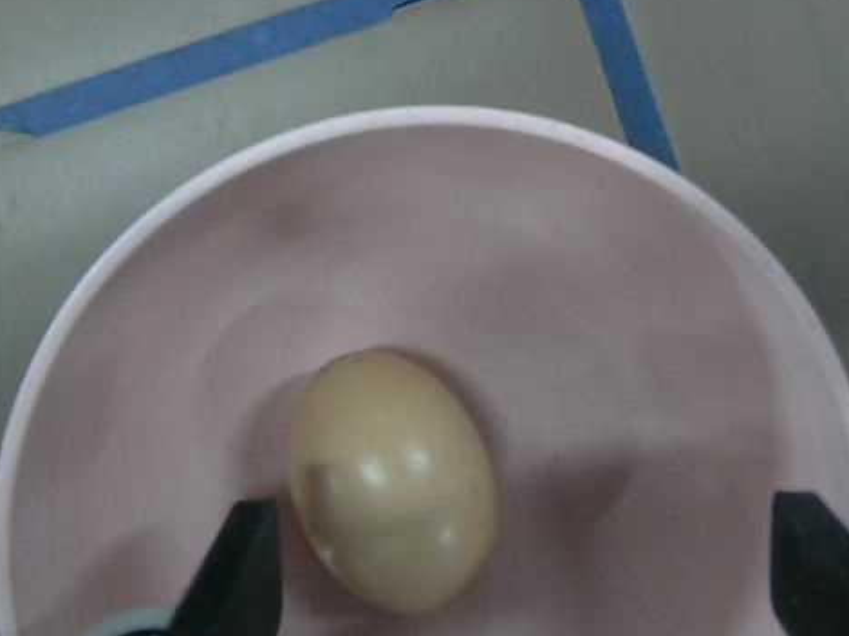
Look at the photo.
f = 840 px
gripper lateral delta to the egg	2.5cm left
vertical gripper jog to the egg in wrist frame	0.6cm up
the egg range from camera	16.9cm
